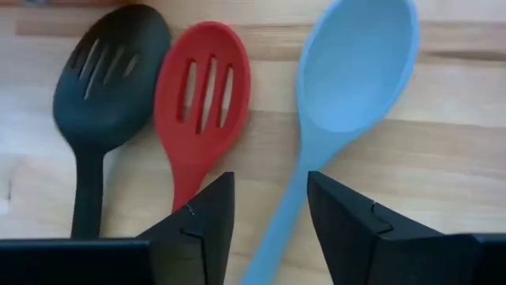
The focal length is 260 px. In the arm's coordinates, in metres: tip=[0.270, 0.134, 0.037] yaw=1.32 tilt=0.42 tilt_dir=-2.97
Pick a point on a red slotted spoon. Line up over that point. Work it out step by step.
Red slotted spoon: at (202, 88)
Going straight down, the gripper lands at: (283, 173)
Offset right in the picture ≈ -0.049 m
Offset up in the picture ≈ 0.051 m
Picture right, in the arm's axes = (cos(yaw), sin(yaw)) = (cos(1.32), sin(1.32)) = (0.248, 0.969)
Picture up, in the arm's axes = (-sin(yaw), cos(yaw)) = (-0.969, 0.248)
Move = offset right × picture right + offset up × picture up = -0.049 × (0.248, 0.969) + 0.051 × (-0.969, 0.248) = (-0.062, -0.035) m
New position = tip + move = (0.270, 0.134) + (-0.062, -0.035) = (0.208, 0.099) m
Length of the move = √((-0.062)² + (-0.035)²) = 0.071 m
Lined up already (within 0.02 m)? 0.071 ≥ 0.02, so no
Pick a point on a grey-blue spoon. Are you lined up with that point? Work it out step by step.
Grey-blue spoon: at (352, 66)
Going straight down, the gripper lands at: (283, 173)
Offset right in the picture ≈ 0.038 m
Offset up in the picture ≈ 0.058 m
Picture right, in the arm's axes = (cos(yaw), sin(yaw)) = (cos(1.32), sin(1.32)) = (0.248, 0.969)
Picture up, in the arm's axes = (-sin(yaw), cos(yaw)) = (-0.969, 0.248)
Move = offset right × picture right + offset up × picture up = 0.038 × (0.248, 0.969) + 0.058 × (-0.969, 0.248) = (-0.047, 0.051) m
New position = tip + move = (0.270, 0.134) + (-0.047, 0.051) = (0.223, 0.185) m
Length of the move = √((-0.047)² + 0.051²) = 0.069 m
Lined up (within 0.02 m)? 0.069 ≥ 0.02, so no
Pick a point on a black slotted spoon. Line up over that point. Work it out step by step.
Black slotted spoon: at (107, 75)
Going straight down, the gripper lands at: (283, 173)
Offset right in the picture ≈ -0.100 m
Offset up in the picture ≈ 0.056 m
Picture right, in the arm's axes = (cos(yaw), sin(yaw)) = (cos(1.32), sin(1.32)) = (0.248, 0.969)
Picture up, in the arm's axes = (-sin(yaw), cos(yaw)) = (-0.969, 0.248)
Move = offset right × picture right + offset up × picture up = -0.100 × (0.248, 0.969) + 0.056 × (-0.969, 0.248) = (-0.079, -0.083) m
New position = tip + move = (0.270, 0.134) + (-0.079, -0.083) = (0.191, 0.051) m
Length of the move = √((-0.079)² + (-0.083)²) = 0.115 m
Lined up already (within 0.02 m)? 0.115 ≥ 0.02, so no
